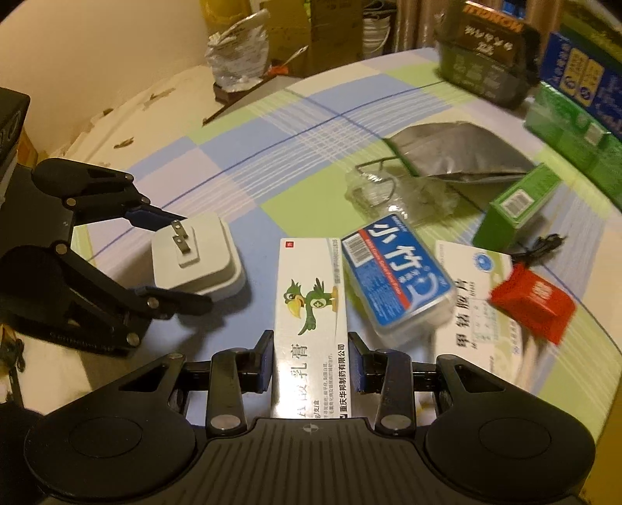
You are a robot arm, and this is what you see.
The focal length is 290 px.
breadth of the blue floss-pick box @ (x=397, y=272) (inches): 2
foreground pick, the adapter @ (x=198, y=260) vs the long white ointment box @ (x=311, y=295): long white ointment box
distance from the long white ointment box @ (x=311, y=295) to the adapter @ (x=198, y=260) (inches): 3
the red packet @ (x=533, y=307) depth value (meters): 0.15
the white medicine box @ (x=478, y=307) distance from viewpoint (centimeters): 18
